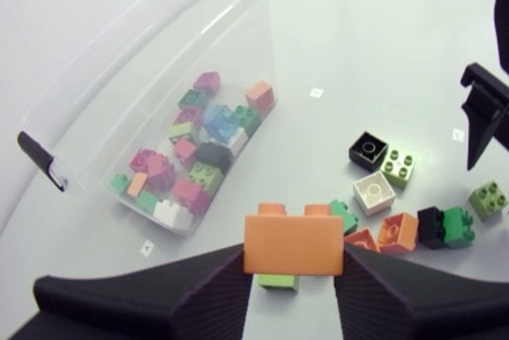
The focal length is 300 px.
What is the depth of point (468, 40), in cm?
41.8
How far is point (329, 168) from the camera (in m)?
0.328
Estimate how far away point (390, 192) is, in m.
0.279
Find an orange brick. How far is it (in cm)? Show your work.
Location: (294, 240)
Opposite edges: (244, 239), (344, 239)
Size in pixels = 344 - 244 = 100 px
Actual size ≈ 3.2 cm
Depth = focal length × actual size / size in pixels = 300 × 3.2 / 100 = 9.6 cm
